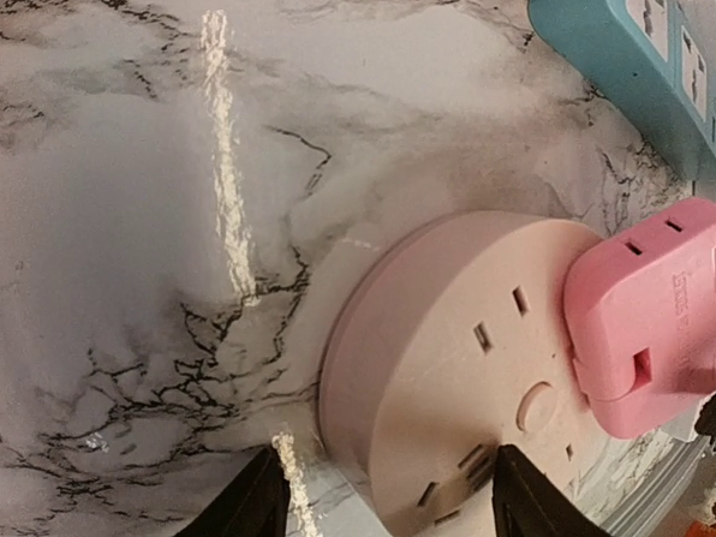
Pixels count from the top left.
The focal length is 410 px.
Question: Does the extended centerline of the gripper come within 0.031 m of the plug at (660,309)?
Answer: Nope.

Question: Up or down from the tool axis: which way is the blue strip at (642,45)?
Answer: It's up.

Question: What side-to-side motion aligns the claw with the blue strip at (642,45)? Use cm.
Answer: About 8.4 cm right.

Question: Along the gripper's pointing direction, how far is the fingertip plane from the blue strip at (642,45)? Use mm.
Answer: It's 60 mm.

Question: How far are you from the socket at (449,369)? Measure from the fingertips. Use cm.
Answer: About 3.4 cm straight-line.

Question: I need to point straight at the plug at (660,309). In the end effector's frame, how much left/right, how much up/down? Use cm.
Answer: It's 6.5 cm right and 4.2 cm up in the gripper's frame.

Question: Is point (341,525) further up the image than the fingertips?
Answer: Nope.

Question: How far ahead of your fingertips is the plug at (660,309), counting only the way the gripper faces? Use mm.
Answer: Roughly 7 mm ahead of the tips.

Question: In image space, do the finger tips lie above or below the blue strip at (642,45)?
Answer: In the frame, the finger tips are below the blue strip at (642,45).

